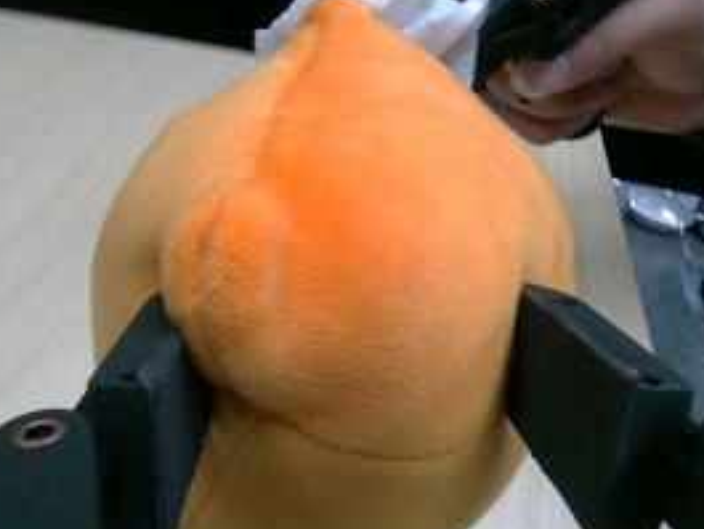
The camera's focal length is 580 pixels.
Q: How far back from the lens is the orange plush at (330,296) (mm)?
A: 74 mm.
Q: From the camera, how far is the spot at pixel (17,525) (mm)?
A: 48 mm.
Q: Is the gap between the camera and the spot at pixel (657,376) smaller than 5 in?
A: Yes.
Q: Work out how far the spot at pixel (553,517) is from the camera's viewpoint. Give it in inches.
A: 8 in.
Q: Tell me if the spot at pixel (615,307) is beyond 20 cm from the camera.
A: Yes.
